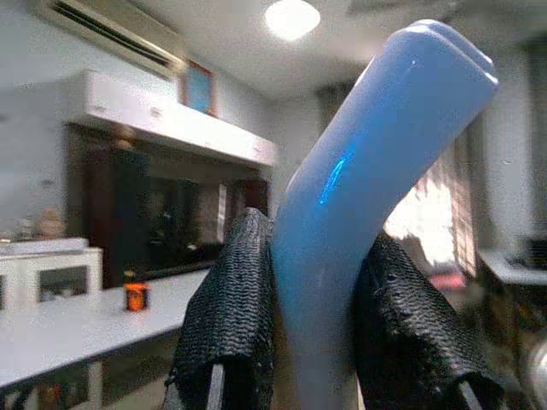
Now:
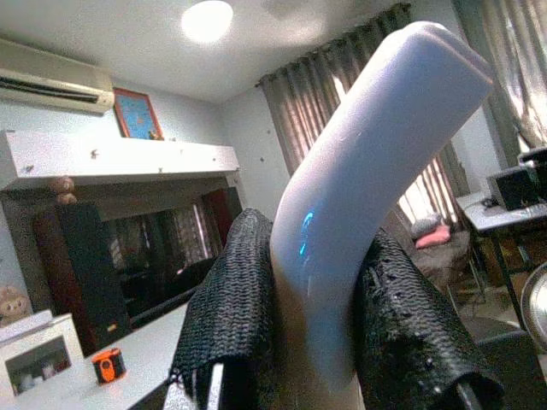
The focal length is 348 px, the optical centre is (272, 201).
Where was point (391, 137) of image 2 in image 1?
moved
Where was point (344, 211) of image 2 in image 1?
moved
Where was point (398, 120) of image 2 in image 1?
moved
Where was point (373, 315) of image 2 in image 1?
on the gripper
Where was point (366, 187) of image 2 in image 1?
moved
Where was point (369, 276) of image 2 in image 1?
on the gripper
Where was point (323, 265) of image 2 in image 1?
moved
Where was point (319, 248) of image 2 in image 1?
moved
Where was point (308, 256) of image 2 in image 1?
moved
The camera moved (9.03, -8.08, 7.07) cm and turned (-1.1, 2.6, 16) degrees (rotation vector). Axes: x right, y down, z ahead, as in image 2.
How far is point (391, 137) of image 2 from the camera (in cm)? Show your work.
In image 1: it moved, so can't triangulate
Estimated depth ≈ 6.7 cm
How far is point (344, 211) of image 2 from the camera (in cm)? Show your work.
In image 1: it moved, so can't triangulate
Estimated depth ≈ 6.7 cm
